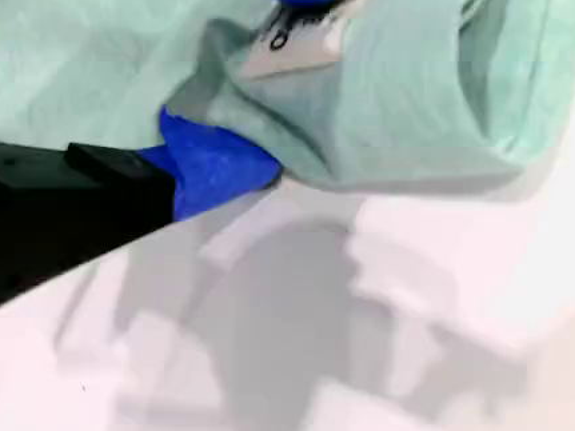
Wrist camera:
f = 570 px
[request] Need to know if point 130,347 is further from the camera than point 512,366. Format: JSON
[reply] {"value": true}
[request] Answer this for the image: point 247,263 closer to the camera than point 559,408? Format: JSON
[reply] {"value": false}
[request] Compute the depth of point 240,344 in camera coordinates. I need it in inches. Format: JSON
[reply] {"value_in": 5.7}
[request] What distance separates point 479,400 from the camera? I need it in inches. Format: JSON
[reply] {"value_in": 4.6}
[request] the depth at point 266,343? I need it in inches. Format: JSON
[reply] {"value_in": 5.6}
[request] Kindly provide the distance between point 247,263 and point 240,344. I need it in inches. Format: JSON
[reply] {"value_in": 0.9}
